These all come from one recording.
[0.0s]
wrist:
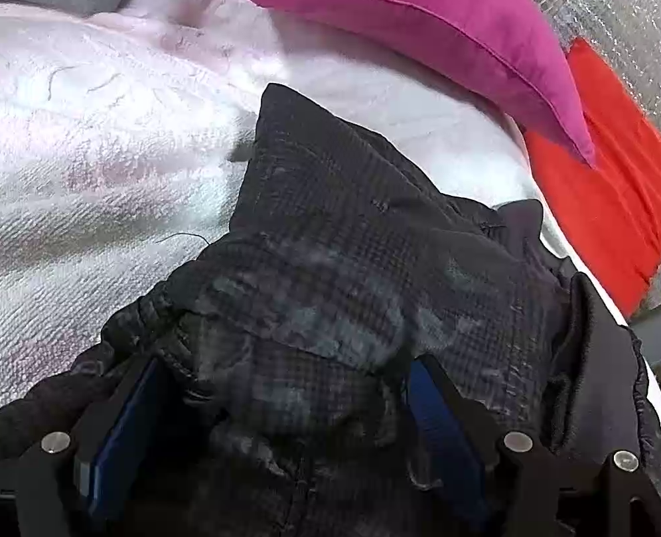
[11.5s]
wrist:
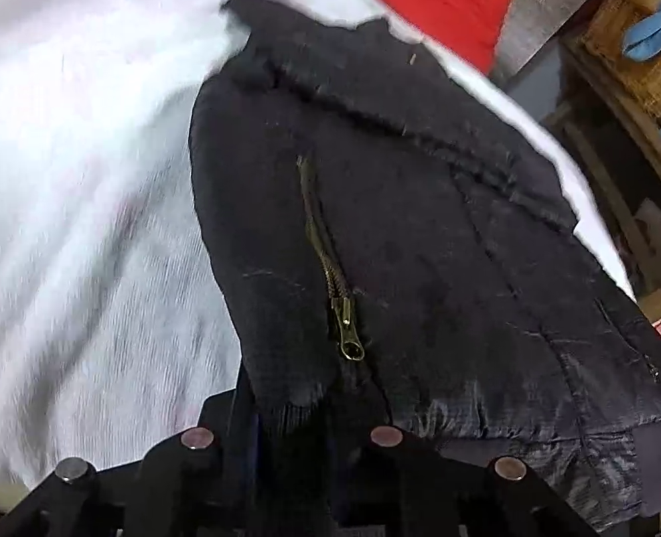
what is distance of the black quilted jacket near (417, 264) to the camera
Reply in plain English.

The camera is 250 mm from the black quilted jacket near (417, 264).

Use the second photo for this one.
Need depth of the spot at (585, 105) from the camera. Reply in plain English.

Close to 1094 mm.

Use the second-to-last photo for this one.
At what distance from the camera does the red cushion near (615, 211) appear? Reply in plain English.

548 mm.

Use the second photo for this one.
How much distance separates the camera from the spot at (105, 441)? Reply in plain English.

About 156 mm from the camera.

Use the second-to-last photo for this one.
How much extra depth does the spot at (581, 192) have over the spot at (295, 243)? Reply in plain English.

Around 425 mm, I think.

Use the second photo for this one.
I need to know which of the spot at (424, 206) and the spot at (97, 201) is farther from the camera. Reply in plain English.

I think the spot at (424, 206).

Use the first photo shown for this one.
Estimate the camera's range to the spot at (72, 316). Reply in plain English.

I'd say 112 mm.

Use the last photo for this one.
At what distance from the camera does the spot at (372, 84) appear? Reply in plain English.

That's 328 mm.

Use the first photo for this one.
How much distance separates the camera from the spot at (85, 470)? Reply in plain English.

About 57 mm.

